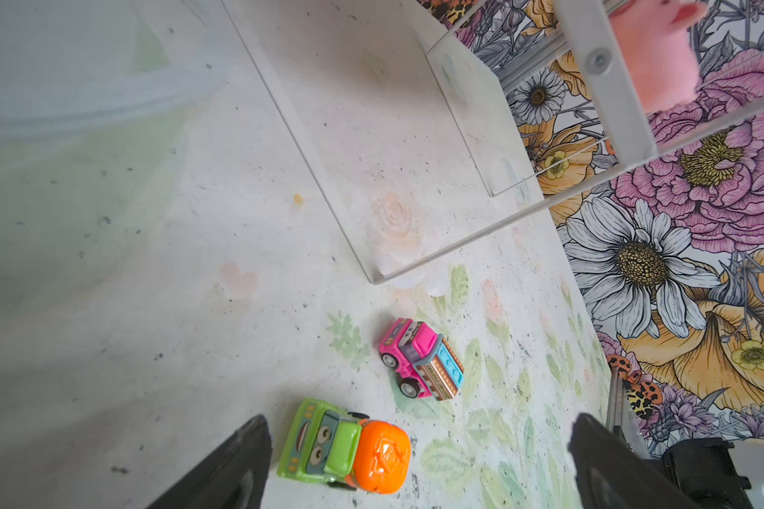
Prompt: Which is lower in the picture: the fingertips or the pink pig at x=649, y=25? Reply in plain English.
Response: The fingertips are lower in the picture.

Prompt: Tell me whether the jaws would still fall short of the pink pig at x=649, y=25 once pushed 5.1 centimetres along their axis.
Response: yes

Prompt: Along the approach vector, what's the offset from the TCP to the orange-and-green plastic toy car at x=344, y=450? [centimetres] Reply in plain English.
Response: Estimated 1.9 centimetres.

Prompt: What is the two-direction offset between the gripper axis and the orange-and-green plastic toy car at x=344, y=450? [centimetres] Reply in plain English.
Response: Shift 3.1 centimetres to the left and 3.4 centimetres down.

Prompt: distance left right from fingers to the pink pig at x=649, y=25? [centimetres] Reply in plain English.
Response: 9.2 centimetres to the right.

